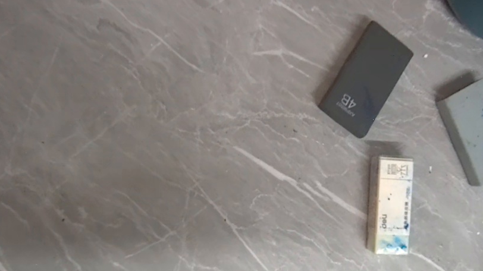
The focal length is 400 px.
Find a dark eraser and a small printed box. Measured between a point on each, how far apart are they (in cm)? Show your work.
Dark eraser: at (366, 81), depth ~ 18.3 cm
Small printed box: at (389, 191), depth ~ 18.3 cm
Difference across the image ~ 4.8 cm
Depth difference = 18.3 - 18.3 = 0.0 cm
Total distance = sqrt(difference across the image**2 + depth difference**2) = sqrt(4.8**2 + 0.0**2) = 4.8 cm
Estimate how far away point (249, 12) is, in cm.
18.2
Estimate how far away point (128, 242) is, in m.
0.17
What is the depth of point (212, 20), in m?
0.18
